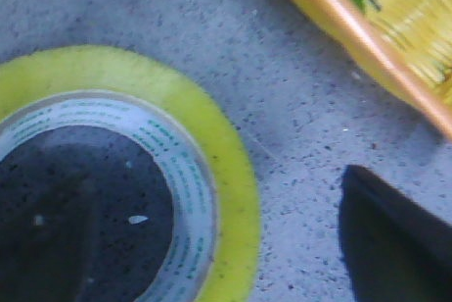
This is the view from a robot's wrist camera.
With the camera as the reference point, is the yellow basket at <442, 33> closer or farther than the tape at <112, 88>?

farther

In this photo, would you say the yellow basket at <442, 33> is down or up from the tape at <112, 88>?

up

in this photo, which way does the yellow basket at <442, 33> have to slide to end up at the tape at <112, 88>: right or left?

left

